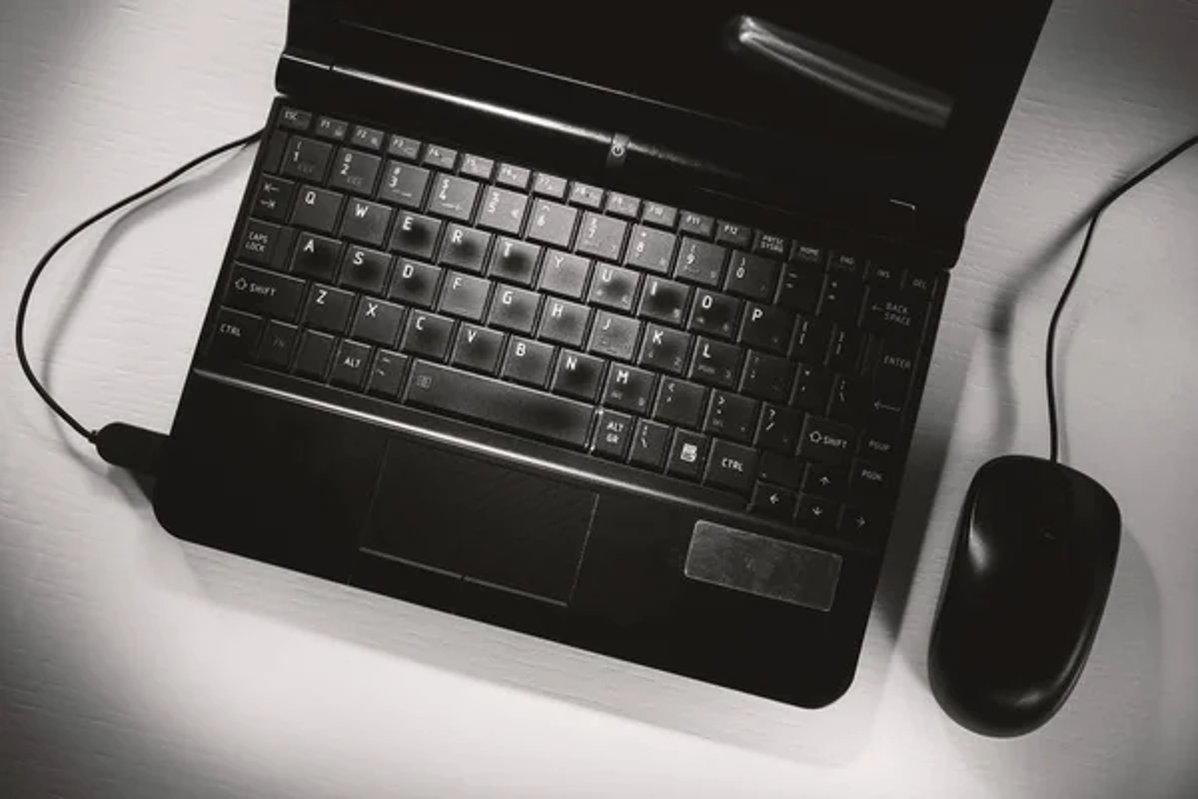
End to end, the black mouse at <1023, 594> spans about 0.10 meters.
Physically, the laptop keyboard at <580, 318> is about 0.24 meters in length.
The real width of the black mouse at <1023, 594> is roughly 0.05 meters.
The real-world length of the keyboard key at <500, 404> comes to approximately 0.07 meters.
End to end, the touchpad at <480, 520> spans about 0.07 meters.
